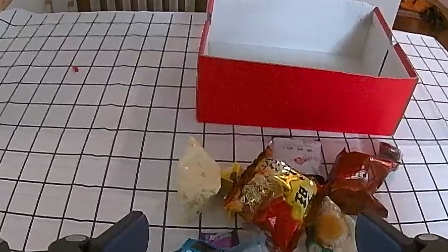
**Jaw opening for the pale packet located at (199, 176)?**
Just about 4.4cm.

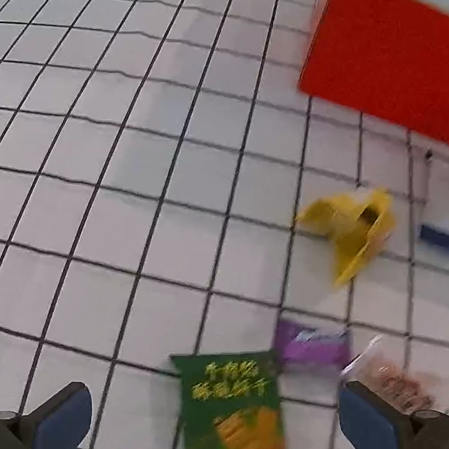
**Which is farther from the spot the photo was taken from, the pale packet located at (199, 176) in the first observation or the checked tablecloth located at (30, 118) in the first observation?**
I'd go with the checked tablecloth.

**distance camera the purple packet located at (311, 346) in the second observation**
About 23.0cm.

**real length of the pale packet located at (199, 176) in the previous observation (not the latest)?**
Probably 8.1cm.

